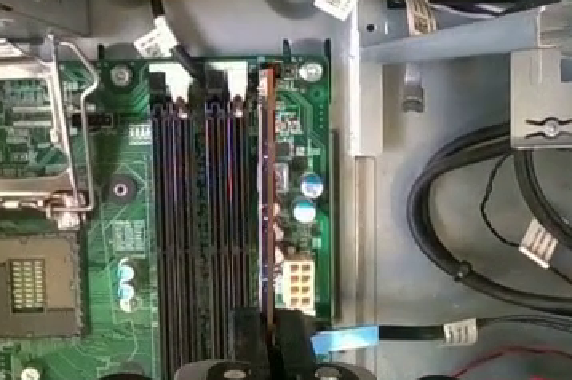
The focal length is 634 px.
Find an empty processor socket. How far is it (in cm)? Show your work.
Position in the image: (33, 294)
Endpoints: (25, 236), (30, 337)
Size in the image = √((30 − 25)² + (337 − 236)²) = 101 px
Actual size ≈ 4.0 cm
Depth = focal length × actual size ÷ size in the image = 634 × 4.0 ÷ 101 = 25.1 cm
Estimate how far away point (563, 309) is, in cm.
23.1
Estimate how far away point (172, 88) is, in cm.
22.5
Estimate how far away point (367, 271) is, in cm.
26.1
